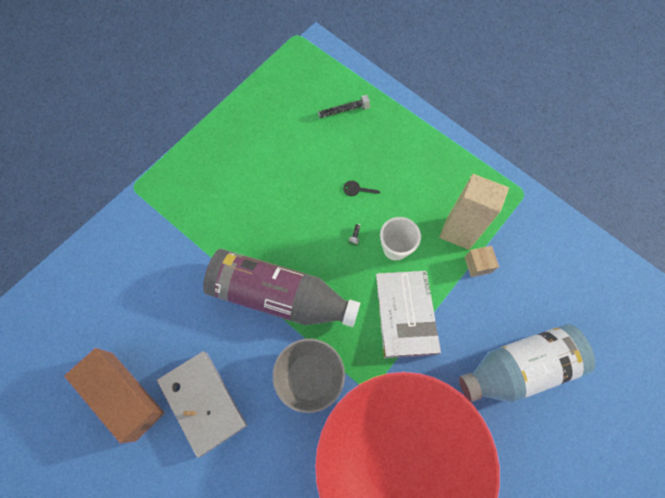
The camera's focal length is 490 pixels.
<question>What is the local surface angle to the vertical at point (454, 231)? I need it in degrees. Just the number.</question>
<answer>0</answer>
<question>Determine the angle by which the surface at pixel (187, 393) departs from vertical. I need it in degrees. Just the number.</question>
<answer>90</answer>
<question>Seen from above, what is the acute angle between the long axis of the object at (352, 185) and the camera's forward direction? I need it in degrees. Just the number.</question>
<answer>90</answer>
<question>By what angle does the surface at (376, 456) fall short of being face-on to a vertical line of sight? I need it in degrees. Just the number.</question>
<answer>0</answer>
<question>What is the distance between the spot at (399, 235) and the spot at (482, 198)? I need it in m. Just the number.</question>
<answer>0.13</answer>
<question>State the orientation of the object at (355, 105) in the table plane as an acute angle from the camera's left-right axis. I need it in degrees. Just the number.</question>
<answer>18</answer>
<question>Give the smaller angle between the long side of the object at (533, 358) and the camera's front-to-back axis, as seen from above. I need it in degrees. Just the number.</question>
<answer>71</answer>
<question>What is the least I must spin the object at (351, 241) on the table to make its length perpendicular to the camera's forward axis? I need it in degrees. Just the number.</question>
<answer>75</answer>
